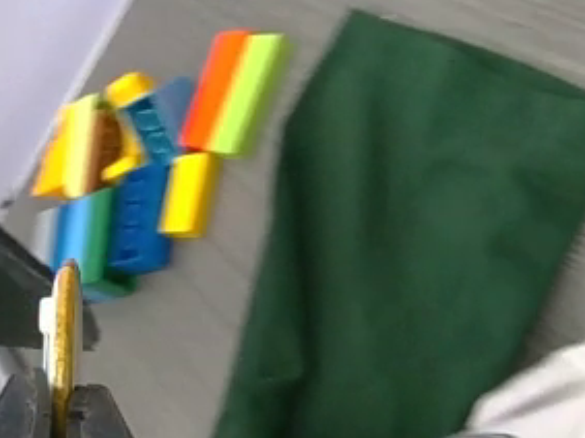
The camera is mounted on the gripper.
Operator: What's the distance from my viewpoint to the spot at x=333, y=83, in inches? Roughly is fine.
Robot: 20 inches, roughly.
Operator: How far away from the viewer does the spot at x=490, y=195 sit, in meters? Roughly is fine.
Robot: About 0.41 meters from the camera.
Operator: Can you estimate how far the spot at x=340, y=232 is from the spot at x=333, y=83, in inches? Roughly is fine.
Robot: About 4 inches apart.
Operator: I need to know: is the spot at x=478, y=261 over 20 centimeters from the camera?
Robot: yes
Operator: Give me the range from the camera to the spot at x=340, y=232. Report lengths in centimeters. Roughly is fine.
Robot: About 46 centimeters.
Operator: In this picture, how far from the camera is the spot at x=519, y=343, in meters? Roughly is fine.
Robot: 0.37 meters.
